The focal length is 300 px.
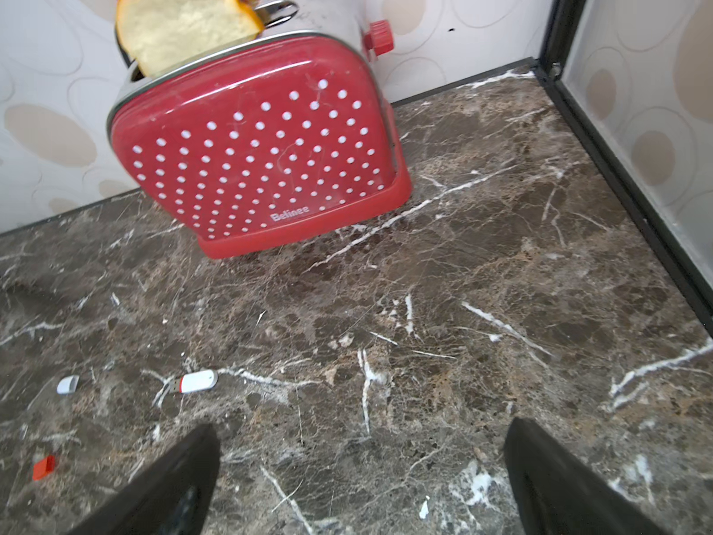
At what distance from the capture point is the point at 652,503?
0.666ft

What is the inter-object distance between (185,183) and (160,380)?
21.6cm

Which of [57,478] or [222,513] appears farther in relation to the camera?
[57,478]

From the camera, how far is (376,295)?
32.6 centimetres

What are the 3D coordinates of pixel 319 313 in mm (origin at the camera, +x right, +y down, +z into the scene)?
(-41, 47, 335)

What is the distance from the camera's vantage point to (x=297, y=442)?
28.4cm

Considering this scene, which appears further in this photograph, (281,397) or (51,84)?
(51,84)

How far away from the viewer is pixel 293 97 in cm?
23.4

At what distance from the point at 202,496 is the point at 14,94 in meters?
0.623

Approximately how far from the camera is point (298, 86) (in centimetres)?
23.0

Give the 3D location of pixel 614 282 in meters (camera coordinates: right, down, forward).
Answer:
(0.236, 0.013, 0.266)

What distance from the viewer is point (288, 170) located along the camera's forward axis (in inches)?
11.36

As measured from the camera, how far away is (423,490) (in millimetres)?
242

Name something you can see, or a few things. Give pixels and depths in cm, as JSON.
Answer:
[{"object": "white cover", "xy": [67, 384], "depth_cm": 38.3}, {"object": "white usb drive", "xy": [198, 381], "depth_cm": 33.2}]

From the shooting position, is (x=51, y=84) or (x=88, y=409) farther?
(x=51, y=84)

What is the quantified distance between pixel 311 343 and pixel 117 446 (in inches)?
9.28

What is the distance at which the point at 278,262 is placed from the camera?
381 mm

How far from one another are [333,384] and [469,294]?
0.159m
